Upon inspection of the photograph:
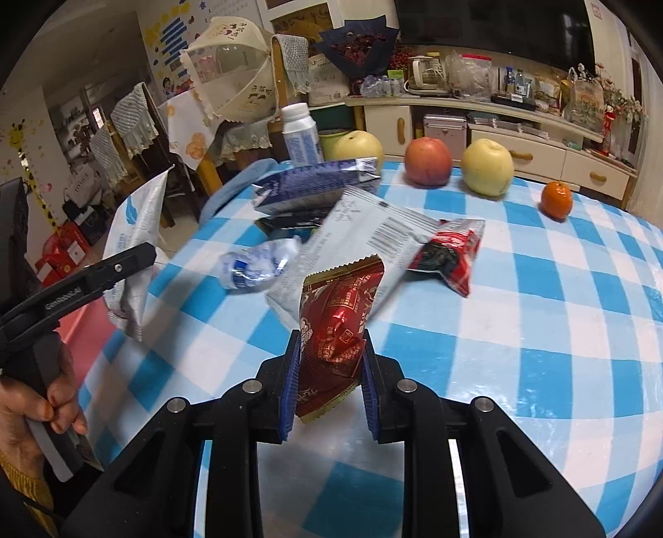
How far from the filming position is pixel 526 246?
0.737ft

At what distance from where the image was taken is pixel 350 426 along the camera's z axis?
0.148 m

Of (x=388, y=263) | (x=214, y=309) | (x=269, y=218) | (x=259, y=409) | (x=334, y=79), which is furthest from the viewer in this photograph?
(x=334, y=79)

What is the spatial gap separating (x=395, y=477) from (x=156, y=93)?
319.3 centimetres

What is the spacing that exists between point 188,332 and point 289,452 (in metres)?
0.160

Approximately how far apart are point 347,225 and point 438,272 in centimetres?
9.6

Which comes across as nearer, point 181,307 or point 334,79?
point 181,307

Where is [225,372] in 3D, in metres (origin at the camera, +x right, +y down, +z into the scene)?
(-0.092, 0.084, 0.192)

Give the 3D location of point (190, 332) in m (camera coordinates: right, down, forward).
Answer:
(-0.147, 0.060, 0.228)

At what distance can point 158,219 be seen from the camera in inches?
6.61

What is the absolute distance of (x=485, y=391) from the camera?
14.2cm

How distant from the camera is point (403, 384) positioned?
0.249 ft

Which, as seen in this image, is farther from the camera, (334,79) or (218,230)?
(334,79)

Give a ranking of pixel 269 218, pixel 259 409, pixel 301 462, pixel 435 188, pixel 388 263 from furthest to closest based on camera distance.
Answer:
pixel 435 188 > pixel 269 218 > pixel 388 263 > pixel 301 462 > pixel 259 409

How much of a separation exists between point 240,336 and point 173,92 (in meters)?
2.758

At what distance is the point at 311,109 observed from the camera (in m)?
1.276

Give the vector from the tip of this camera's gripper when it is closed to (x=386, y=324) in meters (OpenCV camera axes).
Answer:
(0.042, 0.004, 0.071)

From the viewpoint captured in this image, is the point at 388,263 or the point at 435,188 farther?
the point at 435,188

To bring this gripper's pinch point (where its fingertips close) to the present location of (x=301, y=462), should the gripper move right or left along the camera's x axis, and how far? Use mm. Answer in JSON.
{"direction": "left", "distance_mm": 22}

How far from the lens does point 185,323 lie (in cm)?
23.7

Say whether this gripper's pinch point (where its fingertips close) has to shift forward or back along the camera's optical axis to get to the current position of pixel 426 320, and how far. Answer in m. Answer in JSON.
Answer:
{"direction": "forward", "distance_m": 0.065}

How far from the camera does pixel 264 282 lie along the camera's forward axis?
259mm

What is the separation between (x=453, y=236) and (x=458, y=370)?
0.355 feet

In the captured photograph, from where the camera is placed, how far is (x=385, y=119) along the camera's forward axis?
1.128 m

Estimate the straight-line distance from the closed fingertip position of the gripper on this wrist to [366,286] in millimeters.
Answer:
35

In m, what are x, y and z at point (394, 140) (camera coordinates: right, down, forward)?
(0.323, -0.710, 1.197)

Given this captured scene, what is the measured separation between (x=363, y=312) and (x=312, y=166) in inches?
6.83
